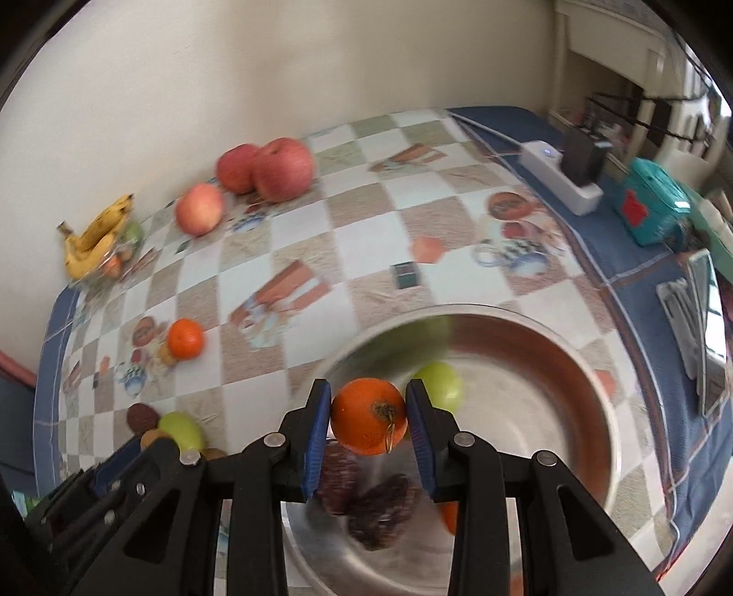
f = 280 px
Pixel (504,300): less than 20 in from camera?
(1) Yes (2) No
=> 1
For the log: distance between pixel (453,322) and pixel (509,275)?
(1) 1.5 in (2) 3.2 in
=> 2
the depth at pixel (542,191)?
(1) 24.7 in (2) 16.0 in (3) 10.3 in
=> 3
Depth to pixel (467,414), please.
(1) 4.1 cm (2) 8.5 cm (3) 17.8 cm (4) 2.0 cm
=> 3
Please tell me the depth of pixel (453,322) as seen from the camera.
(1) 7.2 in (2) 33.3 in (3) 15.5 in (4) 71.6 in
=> 1
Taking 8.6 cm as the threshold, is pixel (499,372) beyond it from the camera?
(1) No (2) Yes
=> 2
